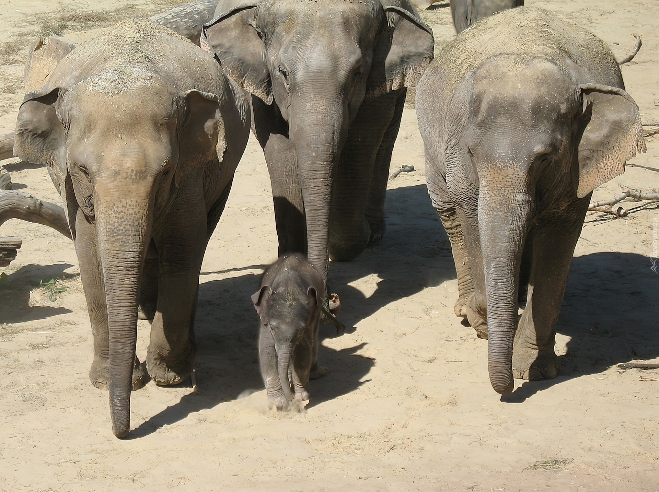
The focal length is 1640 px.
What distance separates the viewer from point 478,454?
816 centimetres

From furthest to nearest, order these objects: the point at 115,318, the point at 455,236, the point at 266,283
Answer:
the point at 455,236
the point at 266,283
the point at 115,318

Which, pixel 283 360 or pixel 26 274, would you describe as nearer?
pixel 283 360

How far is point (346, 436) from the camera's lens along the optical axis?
8.49m

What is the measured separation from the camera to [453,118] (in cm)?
971

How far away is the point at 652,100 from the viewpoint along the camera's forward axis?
22.2m

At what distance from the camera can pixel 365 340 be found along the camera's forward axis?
11148mm

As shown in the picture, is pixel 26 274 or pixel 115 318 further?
pixel 26 274

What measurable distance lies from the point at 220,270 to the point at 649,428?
5585 millimetres

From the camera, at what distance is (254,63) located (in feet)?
38.3

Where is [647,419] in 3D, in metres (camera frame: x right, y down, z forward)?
(1.70, 0.93, 8.77)

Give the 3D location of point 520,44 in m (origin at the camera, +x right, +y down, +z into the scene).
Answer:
(1.10, -1.16, 9.45)

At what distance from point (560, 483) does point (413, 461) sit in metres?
0.78

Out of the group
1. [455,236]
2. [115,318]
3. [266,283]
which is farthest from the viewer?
[455,236]

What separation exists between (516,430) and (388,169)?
21.2ft

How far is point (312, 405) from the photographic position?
30.3 ft

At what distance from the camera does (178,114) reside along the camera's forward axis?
812 cm

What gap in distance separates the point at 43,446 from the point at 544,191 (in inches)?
115

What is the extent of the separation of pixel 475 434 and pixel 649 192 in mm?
7766

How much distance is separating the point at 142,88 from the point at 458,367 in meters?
3.39

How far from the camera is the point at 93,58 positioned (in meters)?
8.45

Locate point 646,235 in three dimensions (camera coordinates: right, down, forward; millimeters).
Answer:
(2832, -93, 14641)

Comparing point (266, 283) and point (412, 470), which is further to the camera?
point (266, 283)
